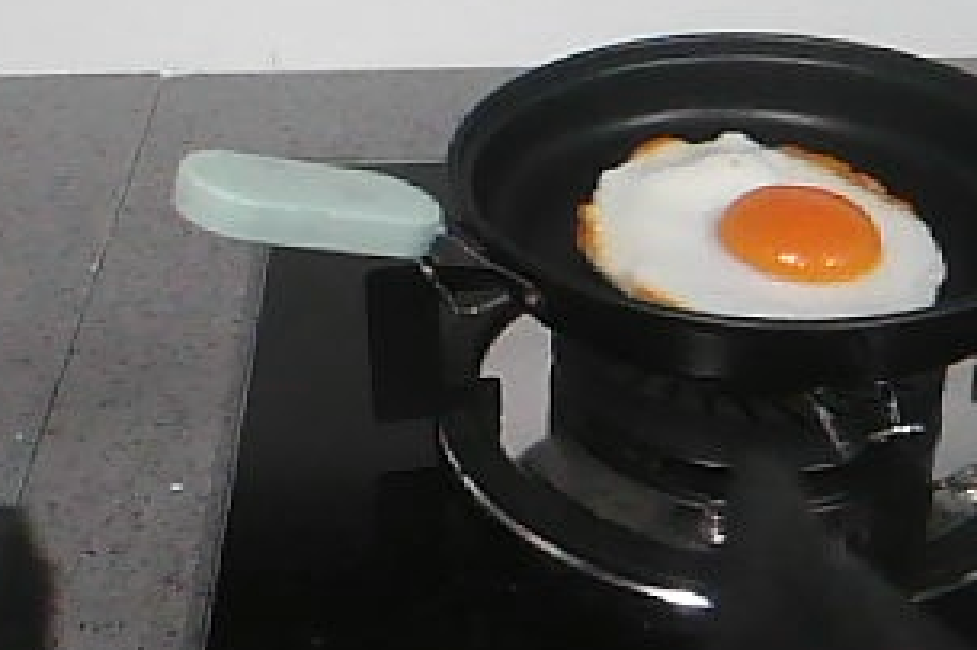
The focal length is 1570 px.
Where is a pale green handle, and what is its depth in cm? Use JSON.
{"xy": [254, 196], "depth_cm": 34.4}
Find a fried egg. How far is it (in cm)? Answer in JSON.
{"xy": [728, 225], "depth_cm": 41.5}
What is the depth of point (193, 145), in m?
0.64
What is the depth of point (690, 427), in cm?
41.4
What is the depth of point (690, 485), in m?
0.41
